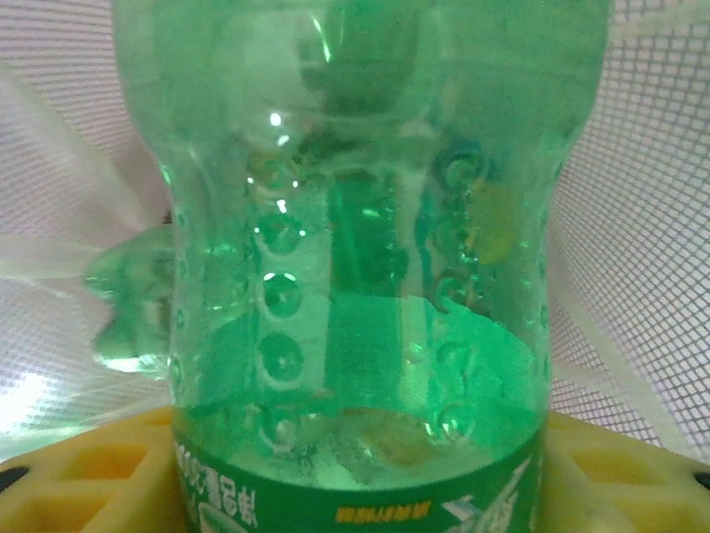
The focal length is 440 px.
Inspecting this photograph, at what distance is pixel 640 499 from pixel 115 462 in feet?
0.262

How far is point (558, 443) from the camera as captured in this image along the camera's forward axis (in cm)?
7.2

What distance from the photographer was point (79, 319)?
0.622 feet

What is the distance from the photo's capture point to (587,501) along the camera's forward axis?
0.189ft

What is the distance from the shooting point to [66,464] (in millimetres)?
65

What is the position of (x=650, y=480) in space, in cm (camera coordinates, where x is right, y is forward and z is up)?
(4.5, 6.5, -3.2)

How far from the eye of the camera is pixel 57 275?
170 millimetres

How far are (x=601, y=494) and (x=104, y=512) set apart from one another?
0.065 meters

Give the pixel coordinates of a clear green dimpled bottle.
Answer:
(355, 255)

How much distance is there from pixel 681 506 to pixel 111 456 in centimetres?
8.6

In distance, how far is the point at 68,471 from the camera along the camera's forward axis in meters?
0.065

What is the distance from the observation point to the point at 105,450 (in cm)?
7.2

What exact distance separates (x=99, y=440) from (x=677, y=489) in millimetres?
88

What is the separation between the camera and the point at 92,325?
0.646 feet

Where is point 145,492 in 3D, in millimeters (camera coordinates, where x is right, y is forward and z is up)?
(-29, 60, -31)
